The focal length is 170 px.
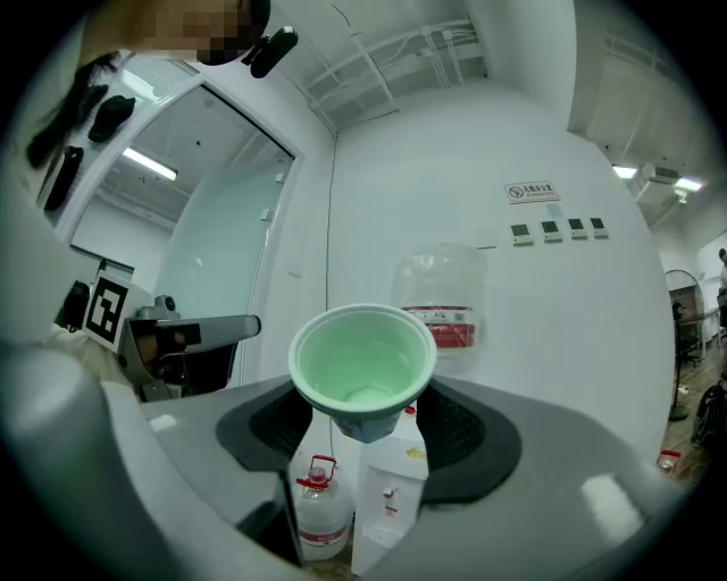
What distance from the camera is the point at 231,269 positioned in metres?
0.840

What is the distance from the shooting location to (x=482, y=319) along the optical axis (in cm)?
55.3

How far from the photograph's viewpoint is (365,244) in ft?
2.991

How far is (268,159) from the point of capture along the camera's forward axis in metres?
1.137

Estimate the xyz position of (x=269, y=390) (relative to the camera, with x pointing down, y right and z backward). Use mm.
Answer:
(52, -47, -72)

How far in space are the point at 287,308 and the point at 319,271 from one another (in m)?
0.290

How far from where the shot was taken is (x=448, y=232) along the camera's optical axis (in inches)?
28.07

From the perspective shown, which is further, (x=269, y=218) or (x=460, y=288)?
(x=269, y=218)

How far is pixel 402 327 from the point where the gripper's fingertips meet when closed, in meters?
0.043

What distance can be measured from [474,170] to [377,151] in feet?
2.530

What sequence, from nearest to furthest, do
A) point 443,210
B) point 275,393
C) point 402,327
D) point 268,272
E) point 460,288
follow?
point 275,393
point 402,327
point 460,288
point 443,210
point 268,272

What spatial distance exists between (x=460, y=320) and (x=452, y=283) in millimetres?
100

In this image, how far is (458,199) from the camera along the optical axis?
73.1 centimetres

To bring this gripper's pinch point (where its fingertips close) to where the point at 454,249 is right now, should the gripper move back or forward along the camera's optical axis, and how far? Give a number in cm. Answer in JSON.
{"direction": "forward", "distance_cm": 32.8}

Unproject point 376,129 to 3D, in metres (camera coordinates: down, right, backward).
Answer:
(-1.477, 0.125, -1.261)

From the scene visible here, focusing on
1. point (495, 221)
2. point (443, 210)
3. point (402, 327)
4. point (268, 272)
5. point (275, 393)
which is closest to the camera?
point (275, 393)

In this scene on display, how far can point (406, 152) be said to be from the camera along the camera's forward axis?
0.994 metres

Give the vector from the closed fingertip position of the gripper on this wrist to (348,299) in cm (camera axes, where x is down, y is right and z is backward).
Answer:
(0.3, -6.9, -75.3)

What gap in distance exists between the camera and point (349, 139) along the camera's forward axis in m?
1.413

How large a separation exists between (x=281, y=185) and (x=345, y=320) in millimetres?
1339

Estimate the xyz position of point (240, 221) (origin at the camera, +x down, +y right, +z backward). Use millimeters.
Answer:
(-427, -792, -928)

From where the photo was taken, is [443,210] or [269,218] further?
[269,218]

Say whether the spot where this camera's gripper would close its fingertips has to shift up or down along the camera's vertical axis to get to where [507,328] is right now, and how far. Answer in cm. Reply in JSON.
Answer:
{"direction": "down", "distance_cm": 9.3}

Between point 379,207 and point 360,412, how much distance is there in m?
1.030

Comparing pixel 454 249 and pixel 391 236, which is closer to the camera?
pixel 454 249

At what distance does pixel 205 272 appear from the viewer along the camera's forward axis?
80.0 centimetres

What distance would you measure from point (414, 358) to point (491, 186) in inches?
39.22
